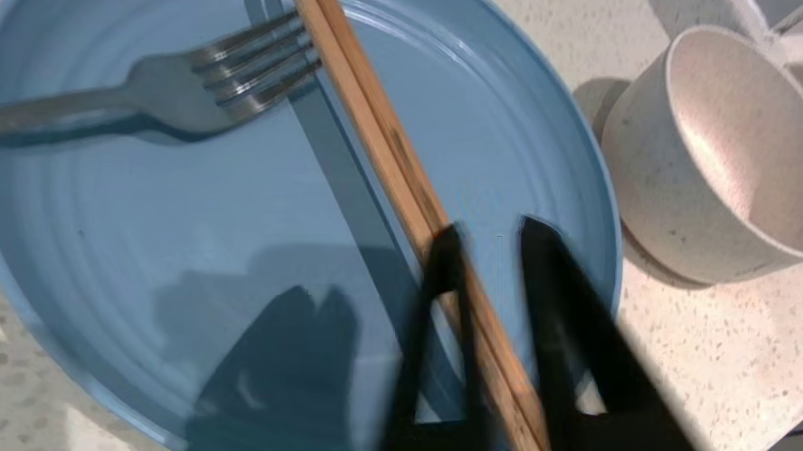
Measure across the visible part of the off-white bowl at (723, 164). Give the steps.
Physical size: about 11.0 cm
Edge pixels: (683, 31), (757, 275)
Size in the image = sqrt((757 - 683)^2 + (275 - 31)^2) = 255 px
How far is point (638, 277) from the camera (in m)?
0.26
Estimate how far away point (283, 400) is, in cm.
16.9
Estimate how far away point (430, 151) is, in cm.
22.6
